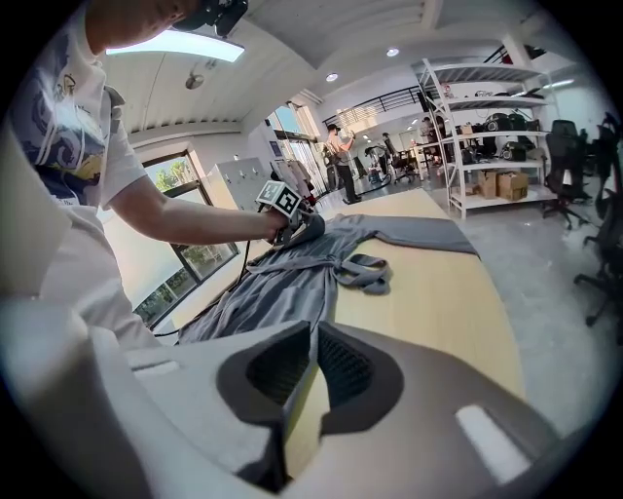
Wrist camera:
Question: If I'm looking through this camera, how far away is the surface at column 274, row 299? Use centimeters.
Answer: 32.4 cm from the camera.

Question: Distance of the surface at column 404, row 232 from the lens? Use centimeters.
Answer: 35.9 cm from the camera.

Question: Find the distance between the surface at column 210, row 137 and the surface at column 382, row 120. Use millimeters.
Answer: Somewhere around 6813 mm.

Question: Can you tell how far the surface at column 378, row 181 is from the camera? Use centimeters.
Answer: Approximately 413.6 cm.

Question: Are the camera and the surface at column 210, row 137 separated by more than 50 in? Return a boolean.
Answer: true

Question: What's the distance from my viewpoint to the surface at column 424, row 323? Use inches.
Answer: The surface at column 424, row 323 sits about 6.3 in away.

